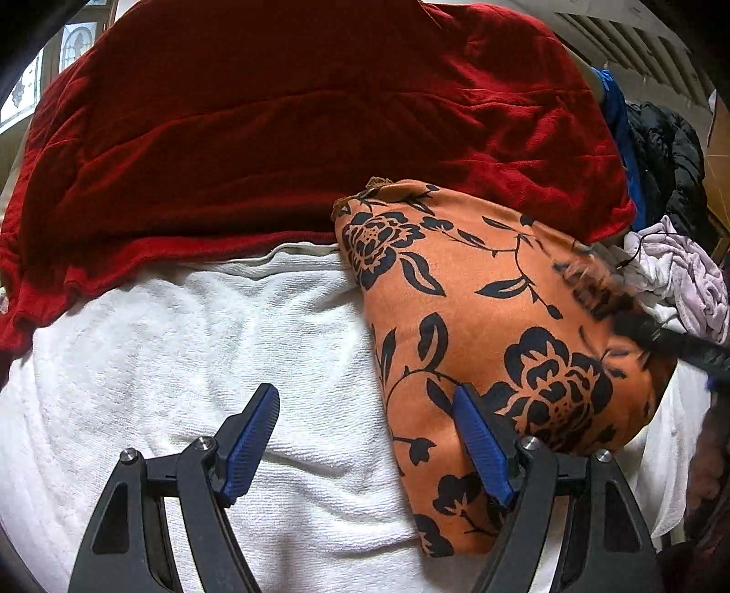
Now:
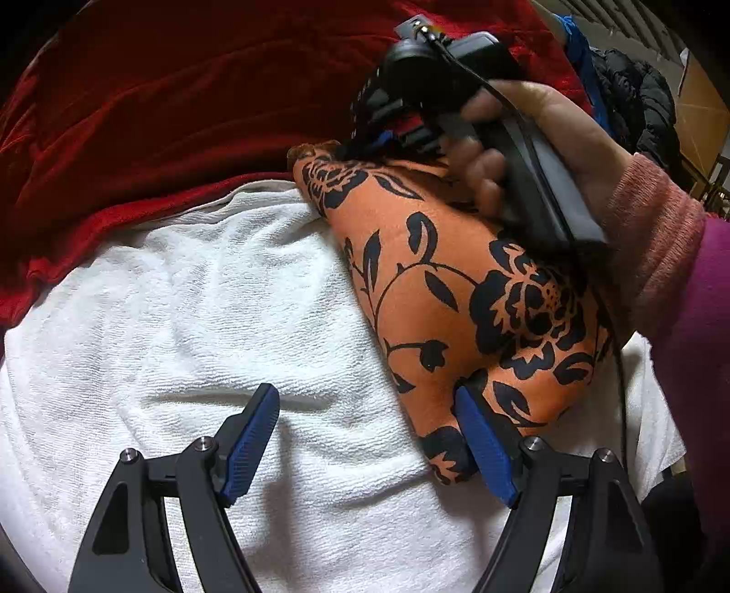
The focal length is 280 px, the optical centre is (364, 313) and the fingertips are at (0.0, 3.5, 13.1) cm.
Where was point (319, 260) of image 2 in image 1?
[350, 334]
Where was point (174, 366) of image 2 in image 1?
[207, 415]
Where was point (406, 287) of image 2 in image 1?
[409, 389]
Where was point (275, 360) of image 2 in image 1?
[301, 427]
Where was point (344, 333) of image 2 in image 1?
[365, 410]
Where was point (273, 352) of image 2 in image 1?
[299, 419]
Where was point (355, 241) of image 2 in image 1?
[378, 330]
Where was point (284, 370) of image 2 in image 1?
[308, 438]
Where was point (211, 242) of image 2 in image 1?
[250, 298]
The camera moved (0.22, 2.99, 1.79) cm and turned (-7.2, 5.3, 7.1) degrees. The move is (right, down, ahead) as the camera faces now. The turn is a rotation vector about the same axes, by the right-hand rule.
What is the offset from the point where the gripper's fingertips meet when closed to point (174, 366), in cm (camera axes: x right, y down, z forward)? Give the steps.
Same point in image 1: (207, 415)
Lens distortion: too large to triangulate
Depth by eye ≈ 14.1 cm
Right of the camera ≈ -11.6 cm
Down from the camera ≈ 3.2 cm
From the fingertips = (right, down, depth) - fingertips = (-11.6, 3.2, 14.1) - (0.0, 3.5, 13.1) = (-11.6, -0.3, 1.0) cm
Between the fingers? no
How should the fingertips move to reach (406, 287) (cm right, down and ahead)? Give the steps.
Same point in image 1: (409, 389)
Lens distortion: small
Without the rotation = (409, 389) rotated by (7.2, -5.3, -7.1) degrees = (389, 347)
Shift in y = 347 - 287 = 60 px
Pixels from centre = 347 - 313 = 34 px
Depth = (focal length * move down - pixels from centre * move ahead) / shift = (280 * 2.99 - 34 * 1.79) / 60 = (837.2 - 60.86) / 60 = 776.34 / 60 = 12.9 cm
Right of the camera = (x - centre x) * depth / focal length = (406 - 364) * 12.9 / 280 = 1.9 cm
Down from the camera = (y - centre y) * depth / focal length = (287 - 313) * 12.9 / 280 = -1.2 cm
From the fingertips = (right, down, depth) - fingertips = (1.9, -1.2, 12.9) - (0.0, 3.5, 13.1) = (1.9, -4.7, -0.2) cm
Between the fingers? no
